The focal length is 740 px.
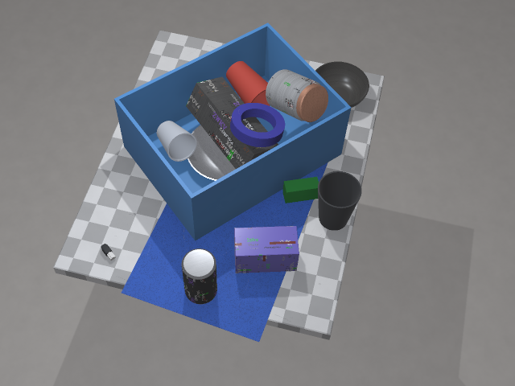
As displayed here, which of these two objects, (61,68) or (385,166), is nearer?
(385,166)

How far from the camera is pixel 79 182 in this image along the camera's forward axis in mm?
2594

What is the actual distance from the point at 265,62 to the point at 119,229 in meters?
0.542

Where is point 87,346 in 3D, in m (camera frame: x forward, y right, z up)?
(2.273, -0.521, -0.472)

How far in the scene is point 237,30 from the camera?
3.013 metres

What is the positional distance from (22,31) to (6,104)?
377 millimetres

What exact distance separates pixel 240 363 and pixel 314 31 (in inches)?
56.23

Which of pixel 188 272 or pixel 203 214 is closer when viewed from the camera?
pixel 188 272

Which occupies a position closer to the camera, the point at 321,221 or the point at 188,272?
the point at 188,272

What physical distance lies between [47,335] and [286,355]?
739 millimetres

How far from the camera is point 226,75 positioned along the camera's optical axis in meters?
1.675

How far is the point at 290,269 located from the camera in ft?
5.040

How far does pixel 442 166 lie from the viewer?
2676mm

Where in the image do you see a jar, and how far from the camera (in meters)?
(297, 96), 1.540 meters

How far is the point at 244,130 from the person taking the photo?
1533 mm

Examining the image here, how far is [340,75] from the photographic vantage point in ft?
5.951

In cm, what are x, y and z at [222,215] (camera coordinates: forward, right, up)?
(156.5, -7.4, -4.7)

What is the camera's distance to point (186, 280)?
1.424 metres

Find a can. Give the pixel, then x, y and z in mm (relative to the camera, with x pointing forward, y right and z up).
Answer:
(199, 276), at (1396, -108, -157)
